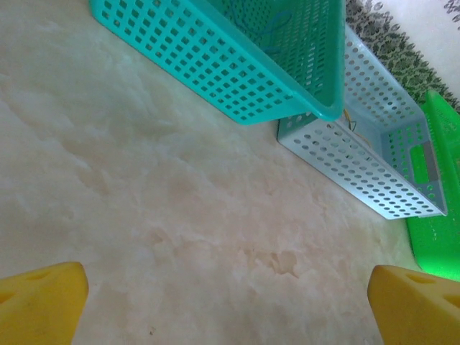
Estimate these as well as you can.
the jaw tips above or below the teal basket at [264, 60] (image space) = below
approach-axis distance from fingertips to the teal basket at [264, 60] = 15.6 cm
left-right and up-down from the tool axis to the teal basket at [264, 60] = 2.7 cm to the right, 5.6 cm up
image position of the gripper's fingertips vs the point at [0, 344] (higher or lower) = higher
